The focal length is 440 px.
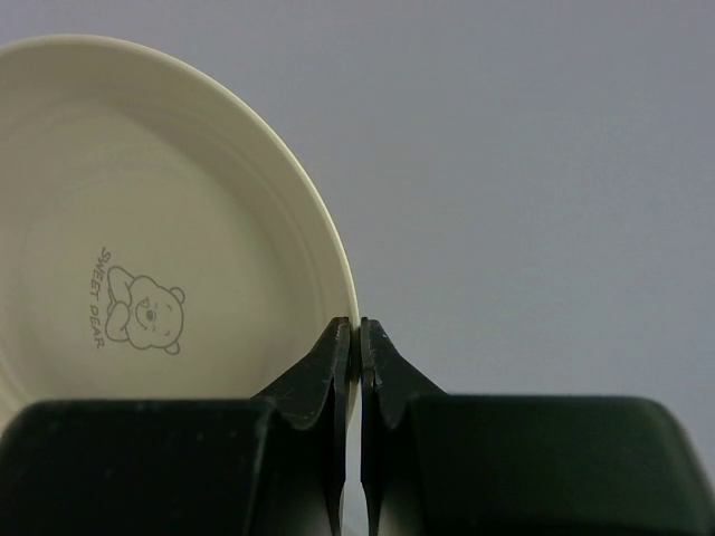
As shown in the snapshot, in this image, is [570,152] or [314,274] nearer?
[314,274]

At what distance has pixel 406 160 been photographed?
26.0 cm

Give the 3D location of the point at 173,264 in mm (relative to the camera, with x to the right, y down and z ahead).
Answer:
(-67, -1, 164)

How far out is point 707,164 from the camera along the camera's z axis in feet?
0.807

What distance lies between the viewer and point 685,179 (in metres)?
0.252

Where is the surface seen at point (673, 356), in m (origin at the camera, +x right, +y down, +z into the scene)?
(0.224, 0.063, 0.304)

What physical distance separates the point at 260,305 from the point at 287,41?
0.482 ft

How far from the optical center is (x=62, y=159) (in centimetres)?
16.2

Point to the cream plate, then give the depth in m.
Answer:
(145,223), 0.163 m

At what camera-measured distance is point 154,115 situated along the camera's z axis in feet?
0.506

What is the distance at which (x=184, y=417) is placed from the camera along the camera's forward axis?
3.3 centimetres

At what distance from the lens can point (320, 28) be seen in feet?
0.735

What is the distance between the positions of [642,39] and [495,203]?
108 millimetres

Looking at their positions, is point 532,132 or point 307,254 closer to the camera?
point 307,254

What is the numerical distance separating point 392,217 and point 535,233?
92 millimetres

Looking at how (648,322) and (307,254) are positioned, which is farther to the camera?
(648,322)

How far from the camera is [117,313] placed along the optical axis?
0.170m

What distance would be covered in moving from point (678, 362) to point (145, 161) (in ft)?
1.159
